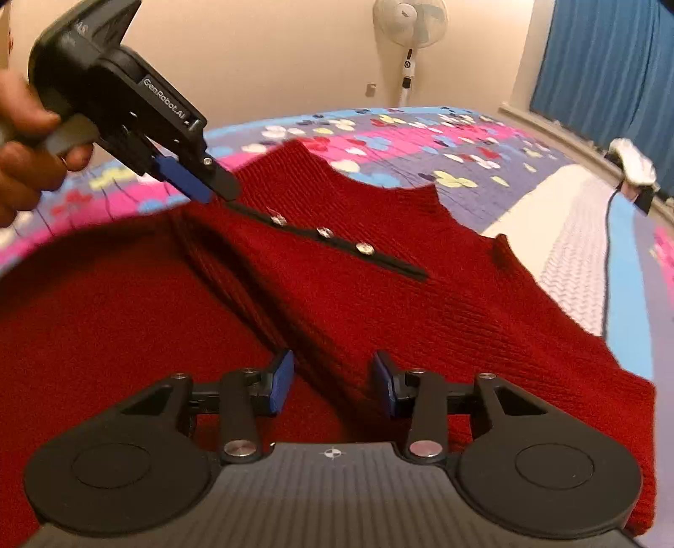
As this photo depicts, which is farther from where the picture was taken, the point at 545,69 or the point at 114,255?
the point at 545,69

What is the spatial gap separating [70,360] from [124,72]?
18.1 centimetres

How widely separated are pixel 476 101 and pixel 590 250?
63.90 inches

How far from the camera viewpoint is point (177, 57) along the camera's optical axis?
89.7cm

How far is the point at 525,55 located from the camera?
1.247 meters

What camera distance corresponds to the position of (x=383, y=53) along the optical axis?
160.1 cm

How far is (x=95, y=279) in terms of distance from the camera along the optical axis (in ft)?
0.647

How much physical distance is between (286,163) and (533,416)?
0.321m

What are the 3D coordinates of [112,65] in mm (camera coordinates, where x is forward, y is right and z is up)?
(105, -117, 114)

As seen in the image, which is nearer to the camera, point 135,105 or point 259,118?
point 135,105

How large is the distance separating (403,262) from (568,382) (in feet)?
0.509

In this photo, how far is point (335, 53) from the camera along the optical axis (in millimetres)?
1411

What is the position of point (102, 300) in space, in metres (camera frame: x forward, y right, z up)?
(0.187, -0.170, -0.014)

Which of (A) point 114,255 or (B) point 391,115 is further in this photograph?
(B) point 391,115

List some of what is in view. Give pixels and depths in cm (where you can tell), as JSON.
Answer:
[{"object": "blue curtain", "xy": [610, 63]}, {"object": "white pedestal fan", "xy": [410, 25], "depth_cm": 128.4}, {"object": "black strip", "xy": [332, 240], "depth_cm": 24.7}]

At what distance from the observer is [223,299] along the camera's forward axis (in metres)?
0.206

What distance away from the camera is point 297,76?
1.361 meters

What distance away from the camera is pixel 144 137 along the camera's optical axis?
0.653 feet
